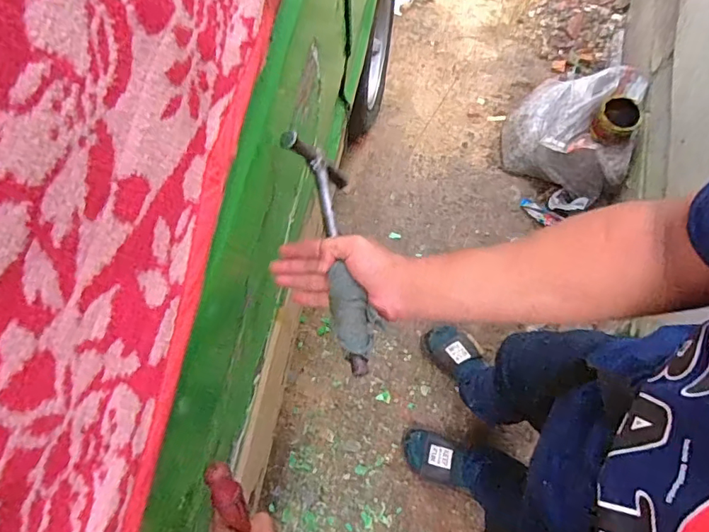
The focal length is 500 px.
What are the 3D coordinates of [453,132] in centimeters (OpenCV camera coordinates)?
(30.7, -41.2, 154.2)

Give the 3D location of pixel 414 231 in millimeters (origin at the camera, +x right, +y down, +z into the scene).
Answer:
(171, -98, 1430)

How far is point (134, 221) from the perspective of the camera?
0.999 ft

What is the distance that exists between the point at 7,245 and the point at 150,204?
99 millimetres

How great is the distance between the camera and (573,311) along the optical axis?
416mm

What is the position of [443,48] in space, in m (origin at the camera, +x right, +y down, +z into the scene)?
(0.295, -0.722, 1.658)

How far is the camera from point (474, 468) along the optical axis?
1.132 metres

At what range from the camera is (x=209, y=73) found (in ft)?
1.202

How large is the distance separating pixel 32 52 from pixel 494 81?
159.4 centimetres

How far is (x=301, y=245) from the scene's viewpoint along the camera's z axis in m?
0.530

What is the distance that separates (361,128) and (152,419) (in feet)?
4.047

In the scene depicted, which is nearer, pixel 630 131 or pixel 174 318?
pixel 174 318

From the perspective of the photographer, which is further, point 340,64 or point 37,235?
point 340,64

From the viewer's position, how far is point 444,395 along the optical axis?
1.271m

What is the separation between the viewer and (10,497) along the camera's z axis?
245 mm

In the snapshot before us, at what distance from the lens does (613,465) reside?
32.0 cm

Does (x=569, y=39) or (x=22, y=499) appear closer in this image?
(x=22, y=499)

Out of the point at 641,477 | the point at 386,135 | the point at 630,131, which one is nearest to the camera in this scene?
the point at 641,477

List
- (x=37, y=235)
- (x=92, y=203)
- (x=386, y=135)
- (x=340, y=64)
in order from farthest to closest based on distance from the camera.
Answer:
1. (x=386, y=135)
2. (x=340, y=64)
3. (x=92, y=203)
4. (x=37, y=235)

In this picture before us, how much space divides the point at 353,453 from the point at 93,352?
1035mm

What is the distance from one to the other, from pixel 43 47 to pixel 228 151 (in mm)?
176

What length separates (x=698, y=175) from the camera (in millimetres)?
958

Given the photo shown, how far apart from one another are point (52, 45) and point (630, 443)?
15.25 inches
